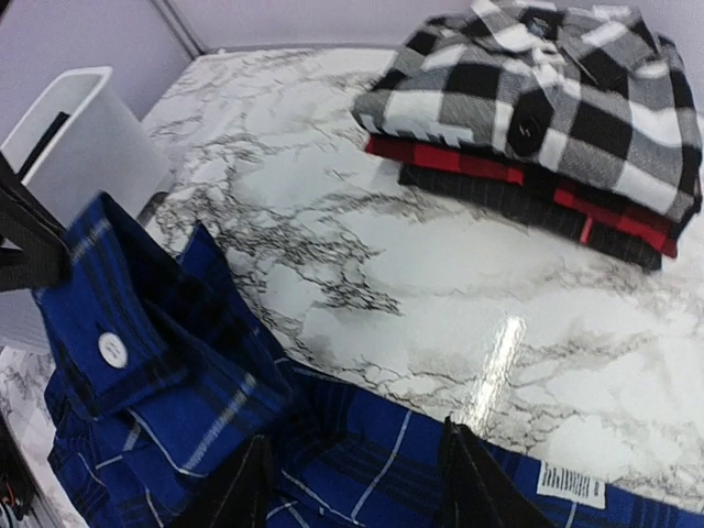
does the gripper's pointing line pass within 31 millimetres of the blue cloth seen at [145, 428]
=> No
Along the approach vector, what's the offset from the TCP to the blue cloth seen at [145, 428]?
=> 0.6 inches
